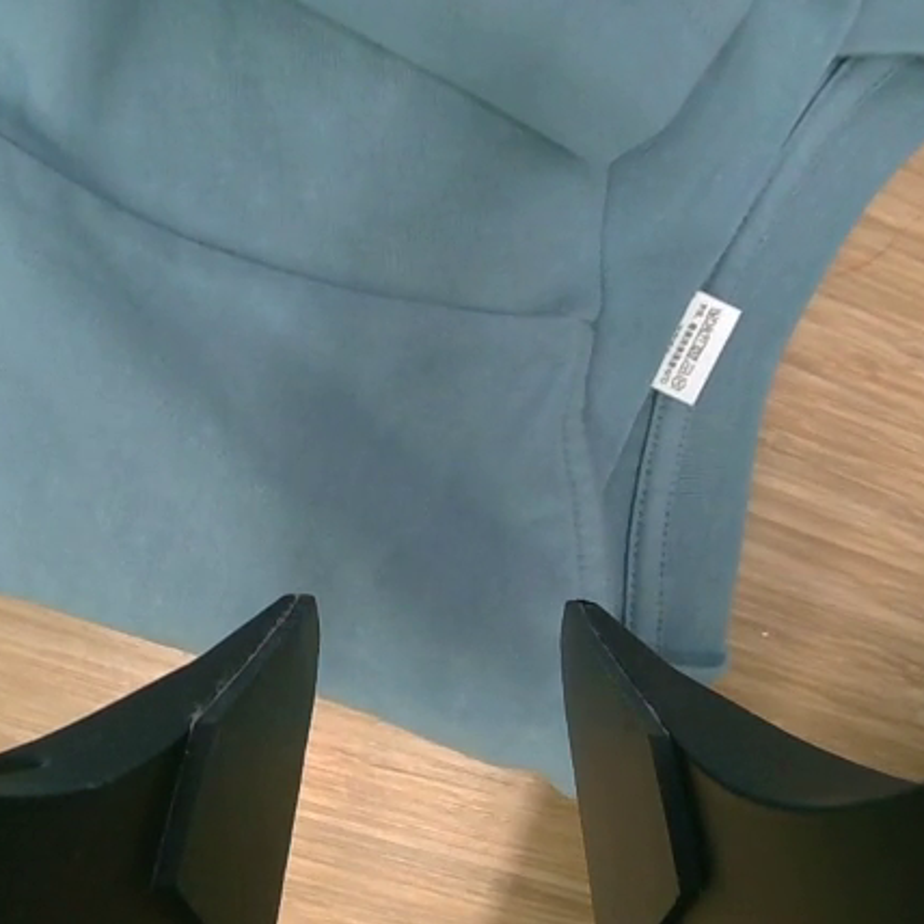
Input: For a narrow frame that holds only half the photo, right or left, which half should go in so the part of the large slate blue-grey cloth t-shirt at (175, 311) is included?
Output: Left.
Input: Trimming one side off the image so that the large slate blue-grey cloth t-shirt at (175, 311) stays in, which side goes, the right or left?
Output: Right.
